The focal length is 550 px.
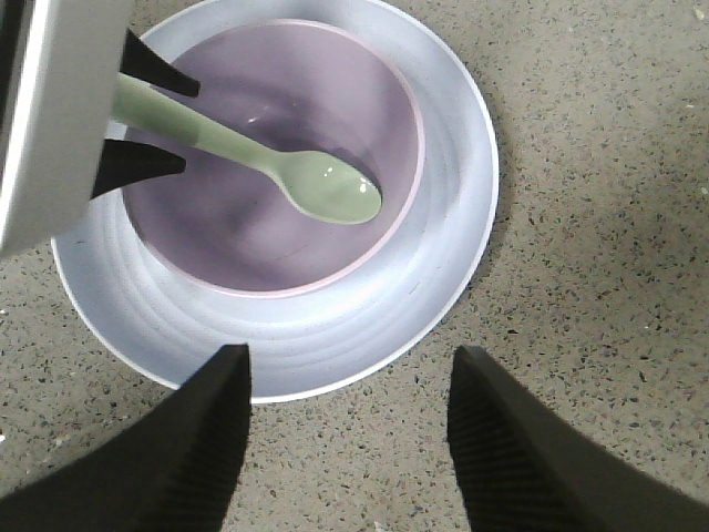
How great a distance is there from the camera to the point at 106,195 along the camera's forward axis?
0.28 metres

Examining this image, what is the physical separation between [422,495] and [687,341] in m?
0.14

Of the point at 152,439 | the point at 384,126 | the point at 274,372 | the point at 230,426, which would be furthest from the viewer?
the point at 384,126

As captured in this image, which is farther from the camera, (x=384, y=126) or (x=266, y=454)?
(x=384, y=126)

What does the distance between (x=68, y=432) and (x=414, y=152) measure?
0.20m

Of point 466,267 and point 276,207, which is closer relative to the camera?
point 466,267

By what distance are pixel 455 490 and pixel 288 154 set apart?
165 millimetres

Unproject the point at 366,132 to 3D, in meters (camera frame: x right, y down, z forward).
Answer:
(0.005, -0.060, 0.279)

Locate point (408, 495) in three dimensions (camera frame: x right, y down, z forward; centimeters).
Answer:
(2.2, 10.4, 23.1)

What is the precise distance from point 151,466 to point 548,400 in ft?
0.68

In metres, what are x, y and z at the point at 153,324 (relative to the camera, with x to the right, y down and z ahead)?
(-0.093, 0.035, 0.253)

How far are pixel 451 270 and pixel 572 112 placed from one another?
0.389 ft

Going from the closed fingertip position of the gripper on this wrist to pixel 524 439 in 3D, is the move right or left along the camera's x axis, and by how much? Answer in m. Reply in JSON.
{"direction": "right", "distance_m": 0.025}

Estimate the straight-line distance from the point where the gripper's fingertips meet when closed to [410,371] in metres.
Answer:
0.13

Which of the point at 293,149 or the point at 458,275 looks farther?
the point at 293,149

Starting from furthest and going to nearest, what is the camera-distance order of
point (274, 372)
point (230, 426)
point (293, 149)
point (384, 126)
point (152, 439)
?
point (293, 149) → point (384, 126) → point (274, 372) → point (230, 426) → point (152, 439)

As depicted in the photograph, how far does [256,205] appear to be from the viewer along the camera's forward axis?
280 mm

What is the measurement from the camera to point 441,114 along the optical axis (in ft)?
0.92

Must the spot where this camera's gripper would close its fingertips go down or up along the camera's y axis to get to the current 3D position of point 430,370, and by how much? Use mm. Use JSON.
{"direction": "down", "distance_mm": 25}

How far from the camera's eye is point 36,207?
0.327 ft

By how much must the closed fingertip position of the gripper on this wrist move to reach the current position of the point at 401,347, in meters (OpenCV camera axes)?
(0.019, 0.011, 0.110)

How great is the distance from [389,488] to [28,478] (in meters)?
0.16

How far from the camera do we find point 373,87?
0.866ft

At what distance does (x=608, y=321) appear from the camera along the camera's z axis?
250 mm

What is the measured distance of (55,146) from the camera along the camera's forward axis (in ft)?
0.32

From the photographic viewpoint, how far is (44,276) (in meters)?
0.28

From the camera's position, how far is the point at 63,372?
265 millimetres
